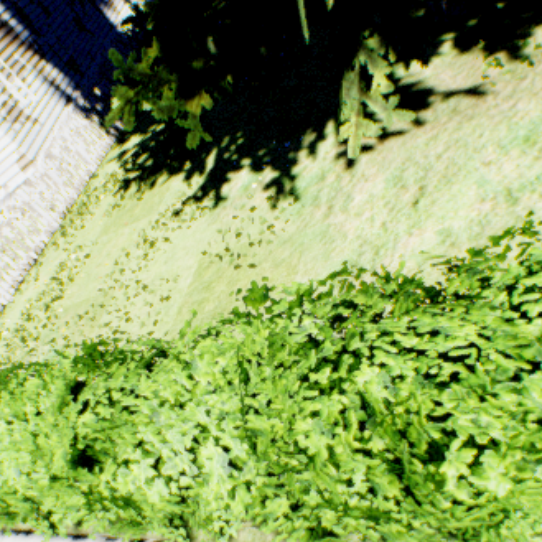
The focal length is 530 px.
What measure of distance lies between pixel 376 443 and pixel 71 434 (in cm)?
205

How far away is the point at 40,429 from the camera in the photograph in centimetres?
380

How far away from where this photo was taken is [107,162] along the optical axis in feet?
51.2

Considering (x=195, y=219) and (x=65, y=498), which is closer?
(x=65, y=498)

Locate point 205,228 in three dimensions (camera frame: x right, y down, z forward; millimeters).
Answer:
(-1094, -640, 8819)

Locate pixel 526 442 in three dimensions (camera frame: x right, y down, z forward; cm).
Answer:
(95, 65, 193)

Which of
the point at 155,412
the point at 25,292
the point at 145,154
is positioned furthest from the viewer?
the point at 145,154

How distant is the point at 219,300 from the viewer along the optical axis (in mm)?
7012

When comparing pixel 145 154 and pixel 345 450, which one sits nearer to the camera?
pixel 345 450

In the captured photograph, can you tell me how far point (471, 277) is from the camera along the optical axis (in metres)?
2.44

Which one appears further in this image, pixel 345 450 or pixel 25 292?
pixel 25 292

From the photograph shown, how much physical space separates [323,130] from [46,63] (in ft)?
49.7

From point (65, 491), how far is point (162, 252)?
17.6 ft

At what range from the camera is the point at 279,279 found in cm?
658

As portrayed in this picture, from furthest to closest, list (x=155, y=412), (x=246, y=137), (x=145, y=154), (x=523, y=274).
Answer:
(x=145, y=154)
(x=246, y=137)
(x=155, y=412)
(x=523, y=274)

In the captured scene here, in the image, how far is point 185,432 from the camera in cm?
285

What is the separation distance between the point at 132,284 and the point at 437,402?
739 centimetres

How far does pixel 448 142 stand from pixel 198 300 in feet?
12.1

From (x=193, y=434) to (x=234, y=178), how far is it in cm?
716

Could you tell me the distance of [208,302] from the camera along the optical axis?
715 centimetres

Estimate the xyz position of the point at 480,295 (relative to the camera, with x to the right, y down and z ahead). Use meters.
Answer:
(0.92, 0.13, 2.39)

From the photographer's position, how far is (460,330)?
2355 millimetres

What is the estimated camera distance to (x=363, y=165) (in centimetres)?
731
